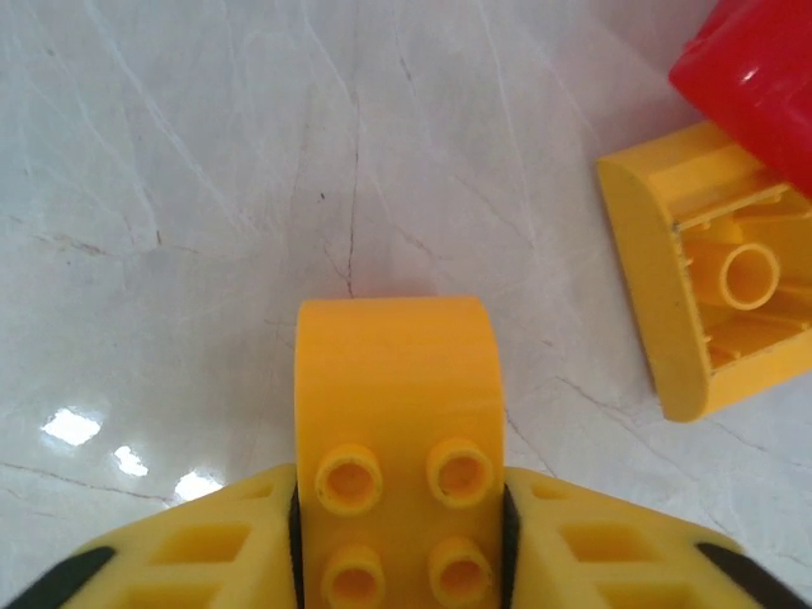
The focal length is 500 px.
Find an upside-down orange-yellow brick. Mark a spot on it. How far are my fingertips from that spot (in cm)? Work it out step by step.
Where the fingertips would meet: at (402, 494), depth: about 9.3 cm
Upside-down orange-yellow brick: at (711, 293), depth: about 9.8 cm
Forward = object depth - fingertip depth = 9.8 - 9.3 = 0.5 cm
Right of the fingertips: about 6.1 cm
Down from the fingertips: about -3.8 cm
Total distance = sqrt(forward^2 + right^2 + down^2) = sqrt(0.5^2 + 6.1^2 + (-3.8)^2) = 7.2 cm
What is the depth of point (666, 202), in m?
0.095
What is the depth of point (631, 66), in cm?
11.1
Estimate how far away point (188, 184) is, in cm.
10.0
